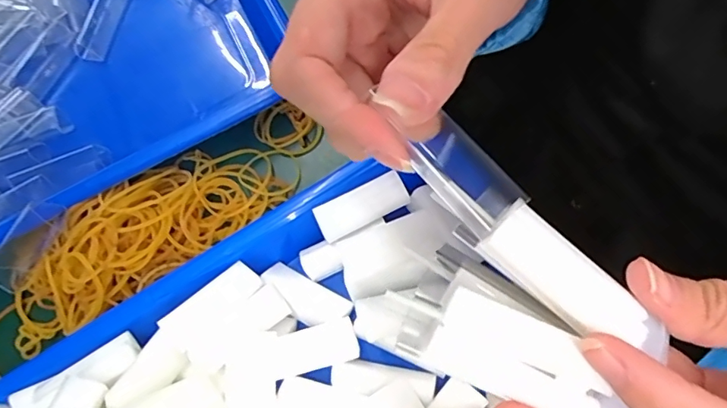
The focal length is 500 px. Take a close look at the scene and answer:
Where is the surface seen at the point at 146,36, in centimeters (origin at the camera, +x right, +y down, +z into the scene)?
(-14.3, -11.1, 32.6)

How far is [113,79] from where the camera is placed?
313 mm

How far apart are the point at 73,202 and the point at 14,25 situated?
13.5cm

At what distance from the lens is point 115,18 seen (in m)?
0.33

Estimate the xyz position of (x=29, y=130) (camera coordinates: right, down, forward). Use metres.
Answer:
(-0.197, -0.044, 0.293)

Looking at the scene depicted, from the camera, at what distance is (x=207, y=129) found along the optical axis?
268 millimetres

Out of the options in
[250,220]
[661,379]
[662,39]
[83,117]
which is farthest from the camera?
[83,117]

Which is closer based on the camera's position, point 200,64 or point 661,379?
point 661,379

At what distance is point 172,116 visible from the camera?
298 mm

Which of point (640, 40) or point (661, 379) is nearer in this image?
point (661, 379)

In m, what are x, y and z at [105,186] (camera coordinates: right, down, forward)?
(-0.139, -0.010, 0.265)

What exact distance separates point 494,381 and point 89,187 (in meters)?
0.23

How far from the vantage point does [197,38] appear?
322mm

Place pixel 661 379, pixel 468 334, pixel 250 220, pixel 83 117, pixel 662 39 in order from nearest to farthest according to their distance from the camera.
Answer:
pixel 661 379, pixel 468 334, pixel 662 39, pixel 250 220, pixel 83 117

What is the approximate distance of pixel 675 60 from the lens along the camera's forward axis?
0.17 metres

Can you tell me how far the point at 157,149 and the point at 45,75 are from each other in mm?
124

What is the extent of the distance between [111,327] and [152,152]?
0.302ft

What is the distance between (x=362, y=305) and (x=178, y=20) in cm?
23.3

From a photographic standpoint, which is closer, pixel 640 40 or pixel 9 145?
pixel 640 40

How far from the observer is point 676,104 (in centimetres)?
18.4

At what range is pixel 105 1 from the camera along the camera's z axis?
333 millimetres

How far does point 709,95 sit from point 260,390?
0.21m

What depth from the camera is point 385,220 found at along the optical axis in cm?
23.6
